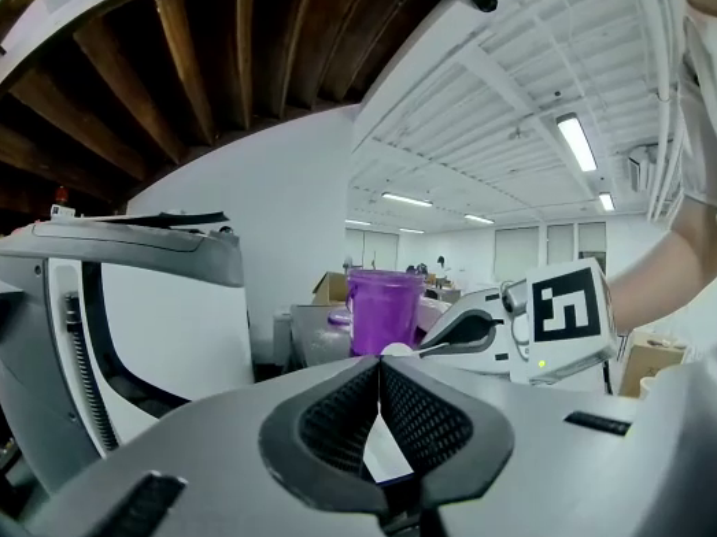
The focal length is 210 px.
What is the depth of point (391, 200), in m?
4.336
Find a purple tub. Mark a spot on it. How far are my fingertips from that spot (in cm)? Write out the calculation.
Where the fingertips would meet: at (389, 347), depth ≈ 11.0 cm
Purple tub: at (383, 308), depth ≈ 37.3 cm
Ahead = object depth - fingertip depth = 37.3 - 11.0 = 26.3 cm
Right of the fingertips ≈ 0.6 cm
Down from the fingertips ≈ 5.1 cm
Distance = sqrt(ahead^2 + right^2 + down^2) = sqrt(26.3^2 + 0.6^2 + 5.1^2) = 26.8 cm
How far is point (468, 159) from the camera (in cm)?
286.6
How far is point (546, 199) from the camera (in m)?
3.708
